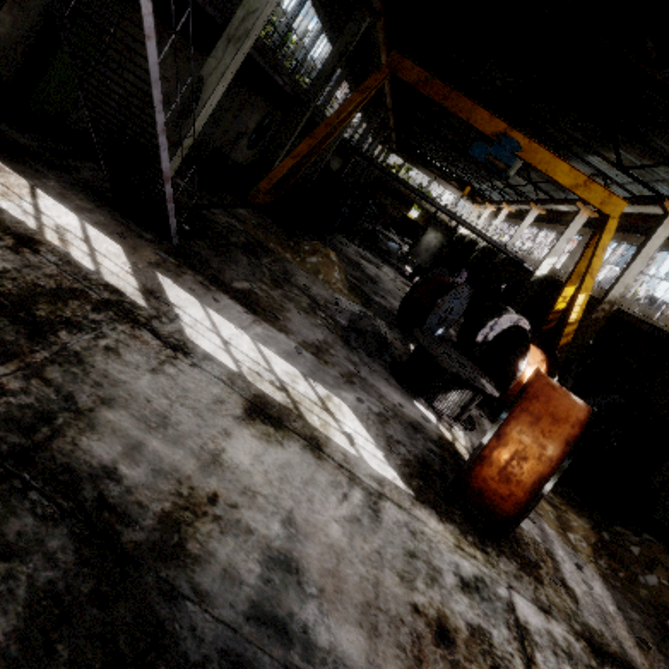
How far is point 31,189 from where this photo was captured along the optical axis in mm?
7979

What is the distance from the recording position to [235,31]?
33.7 ft

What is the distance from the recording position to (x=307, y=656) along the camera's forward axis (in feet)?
13.5

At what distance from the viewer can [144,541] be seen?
4.04 metres

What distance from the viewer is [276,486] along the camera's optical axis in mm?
5526

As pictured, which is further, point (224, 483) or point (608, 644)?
point (608, 644)

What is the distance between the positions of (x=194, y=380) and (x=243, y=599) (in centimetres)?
263

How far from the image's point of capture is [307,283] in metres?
13.4

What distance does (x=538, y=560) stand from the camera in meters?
7.80

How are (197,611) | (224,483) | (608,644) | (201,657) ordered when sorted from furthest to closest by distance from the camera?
(608,644) > (224,483) > (197,611) > (201,657)

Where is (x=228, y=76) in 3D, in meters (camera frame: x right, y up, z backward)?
(-2.21, 5.40, -10.70)

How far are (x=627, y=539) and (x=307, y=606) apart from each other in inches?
282

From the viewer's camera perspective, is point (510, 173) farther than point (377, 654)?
Yes

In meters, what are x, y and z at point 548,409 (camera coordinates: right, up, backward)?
(2.63, -0.87, -6.94)

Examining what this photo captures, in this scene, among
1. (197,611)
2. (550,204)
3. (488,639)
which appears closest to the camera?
(197,611)

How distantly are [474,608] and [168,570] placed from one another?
3.34m

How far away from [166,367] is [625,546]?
7.84m

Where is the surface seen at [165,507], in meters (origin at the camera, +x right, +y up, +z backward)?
(-1.28, -1.26, -4.41)

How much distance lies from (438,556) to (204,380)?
3.17m

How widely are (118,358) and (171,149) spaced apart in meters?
6.82

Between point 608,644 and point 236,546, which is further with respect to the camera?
point 608,644

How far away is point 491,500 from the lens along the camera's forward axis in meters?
7.08

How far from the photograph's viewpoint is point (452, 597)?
5.80 meters
